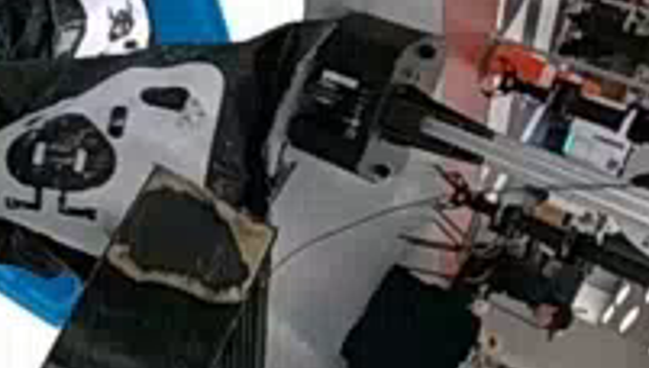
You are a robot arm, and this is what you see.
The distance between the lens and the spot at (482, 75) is 486.3 centimeters.
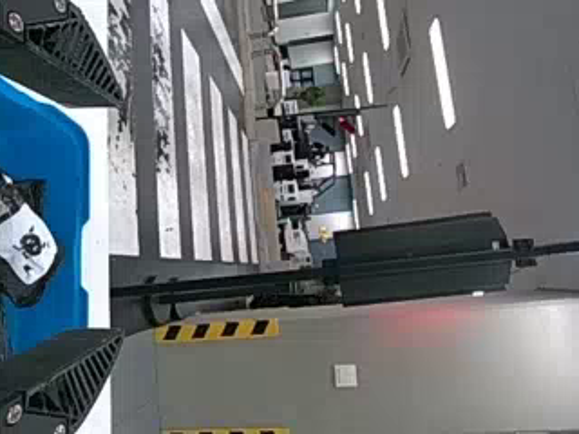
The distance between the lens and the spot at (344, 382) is 232.6 centimeters.
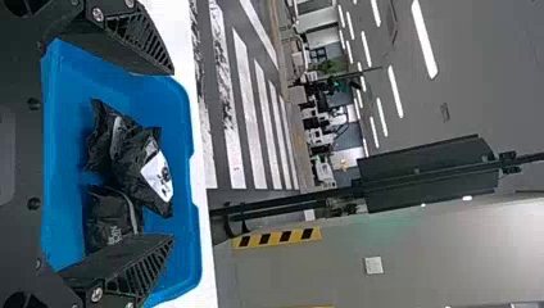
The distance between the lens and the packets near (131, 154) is 35.3 centimeters.
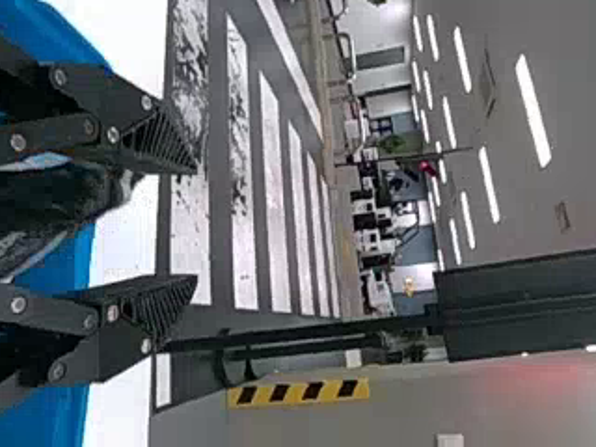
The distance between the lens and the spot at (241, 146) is 304.9 centimeters.
